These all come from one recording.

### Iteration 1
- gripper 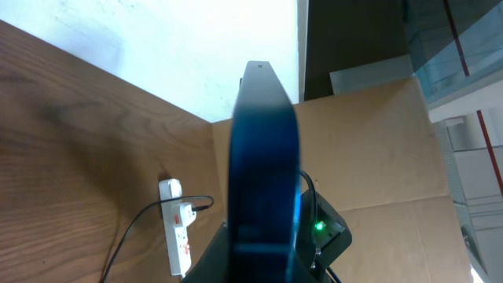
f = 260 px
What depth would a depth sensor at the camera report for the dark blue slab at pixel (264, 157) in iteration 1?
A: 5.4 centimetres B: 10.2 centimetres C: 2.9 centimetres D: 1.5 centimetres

A: 5.4 centimetres


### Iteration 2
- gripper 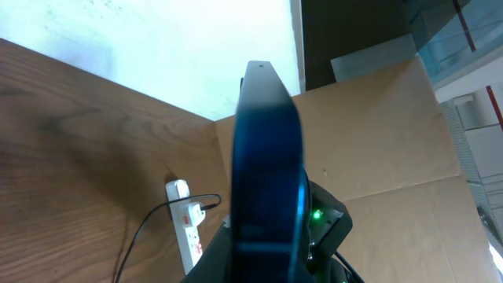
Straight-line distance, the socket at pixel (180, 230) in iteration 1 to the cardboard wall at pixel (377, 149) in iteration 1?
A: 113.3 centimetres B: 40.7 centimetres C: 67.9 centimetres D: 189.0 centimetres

C: 67.9 centimetres

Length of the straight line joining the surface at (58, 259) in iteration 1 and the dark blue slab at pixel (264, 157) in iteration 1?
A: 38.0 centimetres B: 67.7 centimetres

A: 38.0 centimetres


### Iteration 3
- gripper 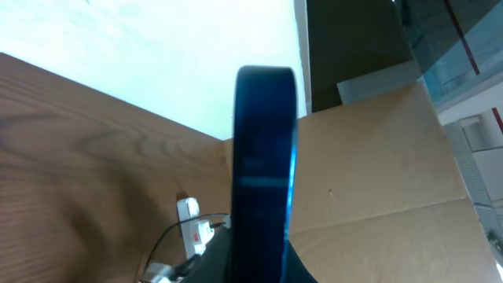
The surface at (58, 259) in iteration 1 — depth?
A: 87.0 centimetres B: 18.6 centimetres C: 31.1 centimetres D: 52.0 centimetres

C: 31.1 centimetres

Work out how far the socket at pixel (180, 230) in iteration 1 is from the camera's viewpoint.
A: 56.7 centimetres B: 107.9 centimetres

A: 56.7 centimetres


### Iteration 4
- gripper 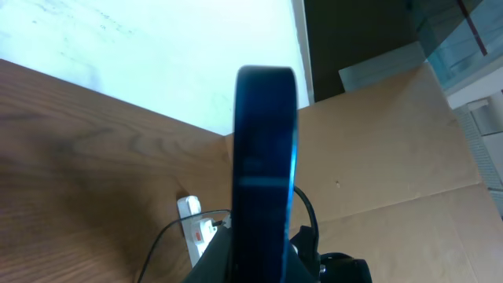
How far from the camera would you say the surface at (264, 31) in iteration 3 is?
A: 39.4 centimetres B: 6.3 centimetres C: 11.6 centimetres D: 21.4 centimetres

A: 39.4 centimetres

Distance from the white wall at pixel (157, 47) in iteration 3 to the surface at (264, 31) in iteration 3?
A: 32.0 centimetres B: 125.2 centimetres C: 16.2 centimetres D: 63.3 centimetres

C: 16.2 centimetres

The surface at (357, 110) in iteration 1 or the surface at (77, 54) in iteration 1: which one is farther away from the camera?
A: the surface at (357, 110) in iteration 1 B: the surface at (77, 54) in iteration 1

A: the surface at (357, 110) in iteration 1

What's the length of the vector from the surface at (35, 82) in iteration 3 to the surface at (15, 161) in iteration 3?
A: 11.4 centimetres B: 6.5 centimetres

A: 11.4 centimetres

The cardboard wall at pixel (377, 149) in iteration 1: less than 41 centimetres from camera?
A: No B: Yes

A: No

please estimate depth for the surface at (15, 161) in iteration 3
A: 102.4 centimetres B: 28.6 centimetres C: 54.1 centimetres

B: 28.6 centimetres

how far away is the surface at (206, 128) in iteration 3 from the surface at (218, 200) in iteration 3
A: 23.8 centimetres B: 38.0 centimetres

A: 23.8 centimetres

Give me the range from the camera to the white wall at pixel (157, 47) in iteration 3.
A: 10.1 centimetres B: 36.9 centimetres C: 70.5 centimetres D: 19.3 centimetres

B: 36.9 centimetres

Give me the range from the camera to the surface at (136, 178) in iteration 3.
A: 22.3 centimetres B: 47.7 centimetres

B: 47.7 centimetres

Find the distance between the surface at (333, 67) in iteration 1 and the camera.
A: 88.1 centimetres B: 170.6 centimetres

A: 88.1 centimetres

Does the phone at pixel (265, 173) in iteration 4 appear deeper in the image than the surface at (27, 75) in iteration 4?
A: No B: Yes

A: No

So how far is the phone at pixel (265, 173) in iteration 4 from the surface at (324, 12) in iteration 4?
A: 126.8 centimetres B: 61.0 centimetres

B: 61.0 centimetres

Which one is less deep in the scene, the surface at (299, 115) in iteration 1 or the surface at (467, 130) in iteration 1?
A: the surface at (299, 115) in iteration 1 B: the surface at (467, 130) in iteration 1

A: the surface at (299, 115) in iteration 1

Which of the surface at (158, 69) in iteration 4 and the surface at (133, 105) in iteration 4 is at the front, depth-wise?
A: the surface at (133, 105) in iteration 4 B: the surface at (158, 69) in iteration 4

B: the surface at (158, 69) in iteration 4

